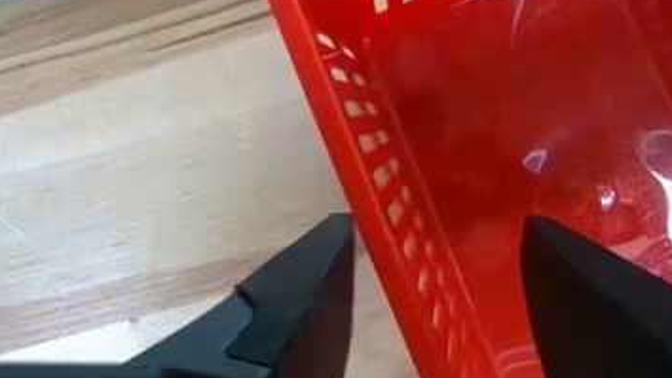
The sideways correction needed to align the end effector with the red basket at <616, 116> is 0.05 metres right.
The forward offset of the red basket at <616, 116> from the gripper's fingertips along the gripper's axis is 0.06 metres.
